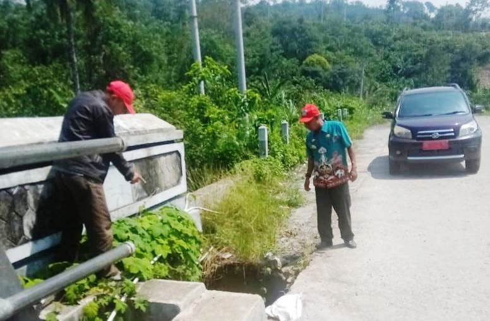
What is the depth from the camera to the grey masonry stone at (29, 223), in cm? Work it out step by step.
Edges: (29, 208), (26, 239)
Real span across the view ≈ 21.1 cm
Span in pixels = √((29 − 26)² + (239 − 208)²) = 31 px
Focal length ≈ 480 px
Depth = focal length × real span / span in pixels = 480 × 21.1 / 31 = 326.7 cm
